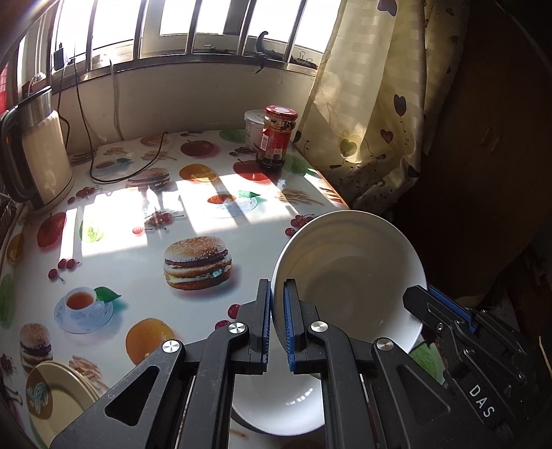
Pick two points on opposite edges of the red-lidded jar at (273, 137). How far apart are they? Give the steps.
True size ≈ 5.6 cm
Opposite edges: (261, 135), (289, 140)
Size in the image = √((289 - 261)² + (140 - 135)²) = 28 px
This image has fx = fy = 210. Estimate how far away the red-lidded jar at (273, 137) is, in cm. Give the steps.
Depth = focal length × true size / size in the image = 210 × 5.6 / 28 = 42.0 cm
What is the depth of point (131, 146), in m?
0.422
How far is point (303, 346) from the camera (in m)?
0.070
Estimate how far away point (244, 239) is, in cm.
31.3
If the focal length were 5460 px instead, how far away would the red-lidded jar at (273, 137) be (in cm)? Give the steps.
Depth = focal length × true size / size in the image = 5460 × 5.6 / 28 = 1092.0 cm
